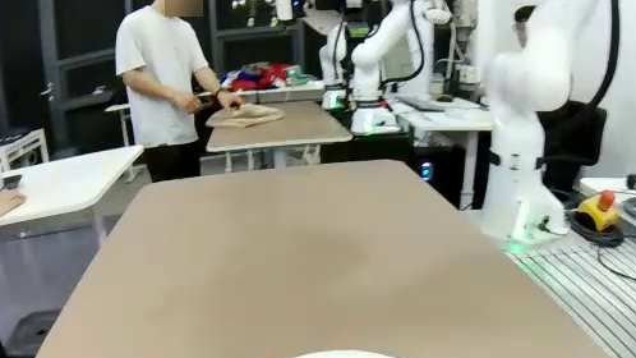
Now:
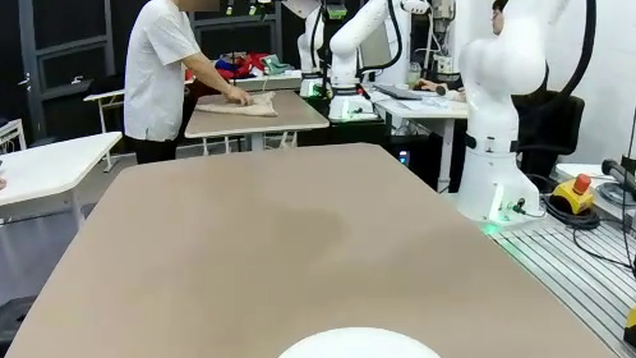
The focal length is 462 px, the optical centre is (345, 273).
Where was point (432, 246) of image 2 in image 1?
[454, 270]
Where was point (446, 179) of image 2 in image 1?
[469, 192]
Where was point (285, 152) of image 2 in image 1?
[306, 169]
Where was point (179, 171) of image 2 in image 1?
[199, 189]
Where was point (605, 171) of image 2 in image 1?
[630, 186]
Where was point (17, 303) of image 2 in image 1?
[38, 316]
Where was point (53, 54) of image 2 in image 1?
[74, 64]
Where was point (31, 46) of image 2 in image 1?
[52, 56]
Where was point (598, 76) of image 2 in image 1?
[622, 86]
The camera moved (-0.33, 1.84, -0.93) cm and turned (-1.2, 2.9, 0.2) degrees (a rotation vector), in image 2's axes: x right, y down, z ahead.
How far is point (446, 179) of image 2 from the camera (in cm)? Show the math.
In image 1: (469, 192)
Lens distortion: small
Corrected for the turn = (469, 192) rotated by (1.2, -2.9, -0.2) degrees = (444, 183)
Parallax in y = 183 - 179 = 4 px, too small to triangulate
Depth by eye: about 219.7 cm
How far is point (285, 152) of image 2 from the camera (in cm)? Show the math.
In image 1: (306, 169)
Lens distortion: small
Corrected for the turn = (306, 169) rotated by (1.2, -2.9, -0.2) degrees = (282, 158)
Parallax in y = 158 - 152 = 6 px, too small to triangulate
Depth by eye: about 99.2 cm
